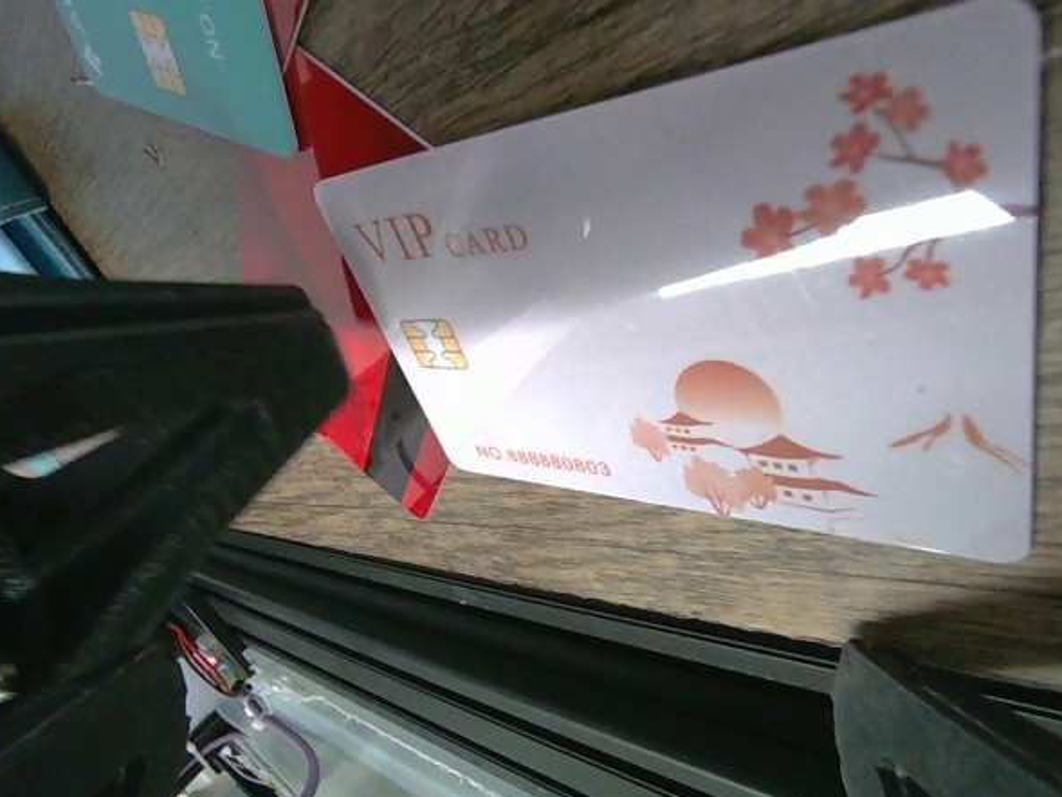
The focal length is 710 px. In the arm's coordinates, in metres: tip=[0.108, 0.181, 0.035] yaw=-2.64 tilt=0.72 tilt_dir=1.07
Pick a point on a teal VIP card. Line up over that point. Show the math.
Teal VIP card: pixel (192, 62)
Spot straight below the gripper: (627, 536)
Gap right in the image ≈ -0.078 m
Gap up in the image ≈ 0.058 m
Image right, in the arm's axes = (cos(yaw), sin(yaw)) = (cos(-2.64), sin(-2.64)) = (-0.877, -0.481)
Image up, in the arm's axes = (-sin(yaw), cos(yaw)) = (0.481, -0.877)
Move = gap right * image right + gap up * image up = -0.078 * (-0.877, -0.481) + 0.058 * (0.481, -0.877) = (0.096, -0.013) m
Goal = tip + move = (0.108, 0.181) + (0.096, -0.013) = (0.204, 0.168) m
Length of the move = sqrt(0.096^2 + (-0.013)^2) = 0.097 m
Lined up to begin with (within 0.02 m)? 0.097 >= 0.02, so no
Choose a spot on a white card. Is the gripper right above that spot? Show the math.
White card: pixel (738, 293)
Spot straight below the gripper: (627, 536)
Gap right in the image ≈ 0.007 m
Gap up in the image ≈ 0.050 m
Image right, in the arm's axes = (cos(yaw), sin(yaw)) = (cos(-2.64), sin(-2.64)) = (-0.877, -0.481)
Image up, in the arm's axes = (-sin(yaw), cos(yaw)) = (0.481, -0.877)
Move = gap right * image right + gap up * image up = 0.007 * (-0.877, -0.481) + 0.050 * (0.481, -0.877) = (0.018, -0.047) m
Goal = tip + move = (0.108, 0.181) + (0.018, -0.047) = (0.126, 0.134) m
Length of the move = sqrt(0.018^2 + (-0.047)^2) = 0.050 m
Lined up (within 0.02 m)? 0.050 >= 0.02, so no
